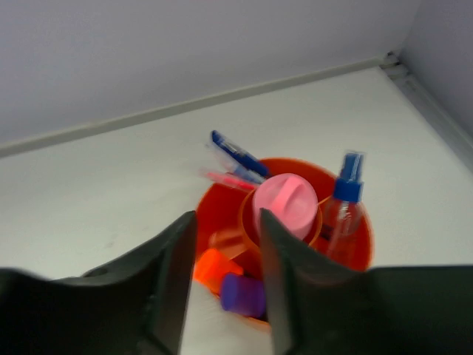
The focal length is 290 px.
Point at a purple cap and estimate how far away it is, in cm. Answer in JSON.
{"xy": [242, 293], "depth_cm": 20.0}
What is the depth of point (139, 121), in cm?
47.2
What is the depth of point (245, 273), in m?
0.23
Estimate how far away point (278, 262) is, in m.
0.09
